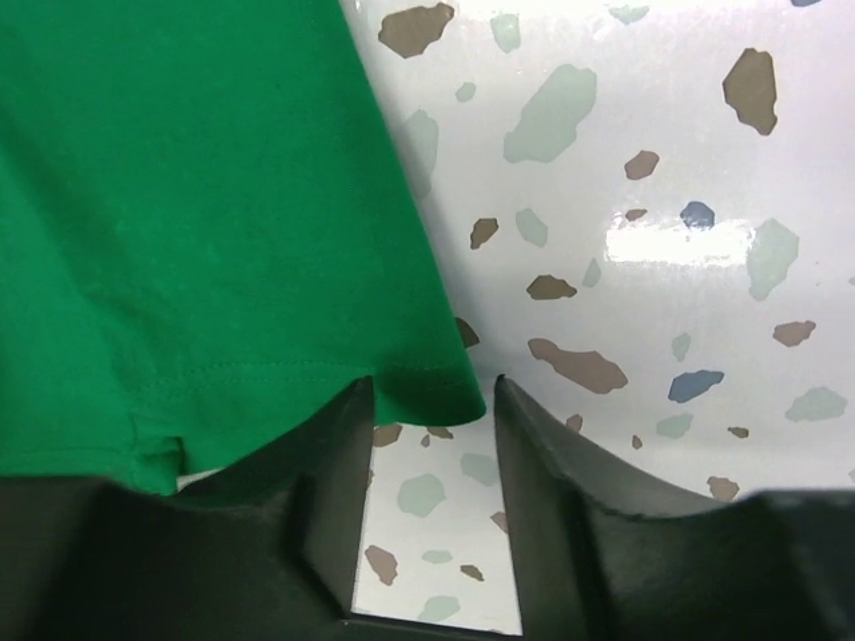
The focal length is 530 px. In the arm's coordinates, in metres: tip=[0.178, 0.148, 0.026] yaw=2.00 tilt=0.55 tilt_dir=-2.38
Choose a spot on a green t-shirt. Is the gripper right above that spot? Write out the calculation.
Green t-shirt: at (215, 253)
Spot straight below the gripper: (440, 376)
Offset right in the picture ≈ -0.068 m
Offset up in the picture ≈ 0.036 m
Picture right, in the arm's axes = (cos(yaw), sin(yaw)) = (cos(2.00), sin(2.00)) = (-0.416, 0.909)
Picture up, in the arm's axes = (-sin(yaw), cos(yaw)) = (-0.909, -0.416)
Move = offset right · picture right + offset up · picture up = -0.068 · (-0.416, 0.909) + 0.036 · (-0.909, -0.416) = (-0.004, -0.077) m
New position = tip + move = (0.178, 0.148) + (-0.004, -0.077) = (0.174, 0.071) m
Distance to move = √((-0.004)² + (-0.077)²) = 0.077 m
Lined up (within 0.02 m)? 0.077 ≥ 0.02, so no
